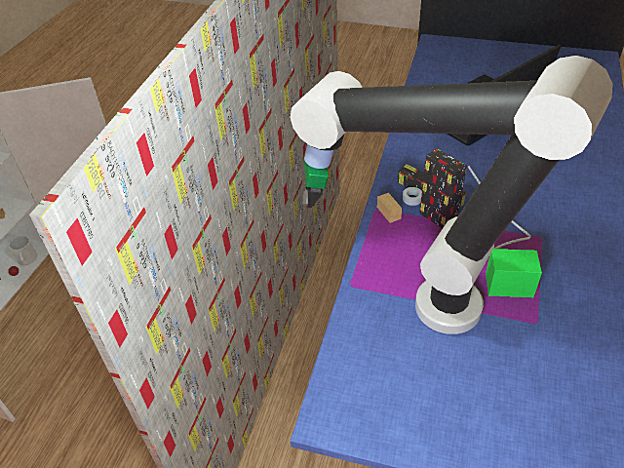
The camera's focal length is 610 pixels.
What's the 3D distance the box seen at x=442, y=187 to the block seen at x=389, y=208 in meters? Answer in JSON.
Answer:
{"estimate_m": 0.15}
Please give distance of the surface at x=220, y=253 from the surface at x=19, y=386. In meters, please. Answer in JSON.
Answer:
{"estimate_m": 1.23}
What's the front-to-back distance from the surface at x=165, y=221 to the box seen at x=442, y=187, relative to the camera in meters? Answer in JSON.
Answer:
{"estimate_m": 0.24}
How far from the camera would you say the surface at x=452, y=431 is in meters? Answer in JSON.
Answer:
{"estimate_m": 1.16}
For the surface at x=541, y=22 and the block seen at x=389, y=208, whose distance to the camera is larger? Answer in JSON.
Answer:
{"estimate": "surface at x=541, y=22"}
does the surface at x=132, y=253 sit closer to the lens than the surface at x=437, y=299 does
Answer in JSON.
Answer:
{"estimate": true}
